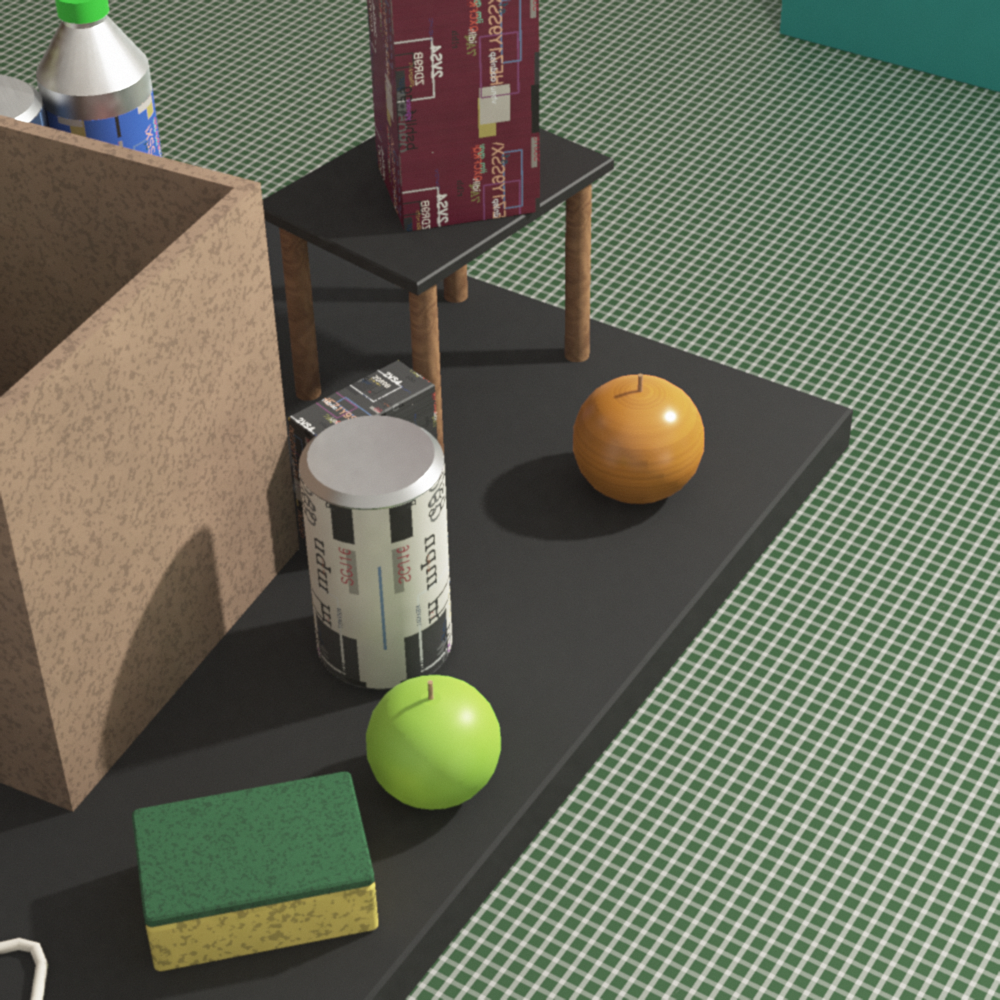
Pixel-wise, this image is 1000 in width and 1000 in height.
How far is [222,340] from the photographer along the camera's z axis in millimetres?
932

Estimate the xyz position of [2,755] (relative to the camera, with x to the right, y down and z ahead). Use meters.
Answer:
(-0.226, 0.116, 0.928)

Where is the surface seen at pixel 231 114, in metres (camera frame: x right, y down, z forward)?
(-0.407, -0.585, 3.106)

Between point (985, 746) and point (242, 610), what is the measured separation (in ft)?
4.104

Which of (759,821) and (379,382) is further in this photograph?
(759,821)

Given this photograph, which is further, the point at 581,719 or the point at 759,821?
the point at 759,821

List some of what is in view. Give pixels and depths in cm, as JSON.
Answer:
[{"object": "can", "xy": [377, 550], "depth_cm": 92.2}]

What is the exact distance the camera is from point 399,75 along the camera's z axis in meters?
0.999

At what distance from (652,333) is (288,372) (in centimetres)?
151.2

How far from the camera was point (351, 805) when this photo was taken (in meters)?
0.882

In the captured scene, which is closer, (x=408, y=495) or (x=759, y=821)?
(x=408, y=495)

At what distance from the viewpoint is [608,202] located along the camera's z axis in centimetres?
289.7

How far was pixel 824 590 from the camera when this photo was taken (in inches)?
89.55

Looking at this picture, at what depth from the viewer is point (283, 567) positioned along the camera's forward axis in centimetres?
105.4

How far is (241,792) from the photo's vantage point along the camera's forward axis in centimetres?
88.9

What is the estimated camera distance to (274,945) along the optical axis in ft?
2.838

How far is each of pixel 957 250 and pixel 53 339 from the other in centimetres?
196.0

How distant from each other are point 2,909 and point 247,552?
0.217 meters
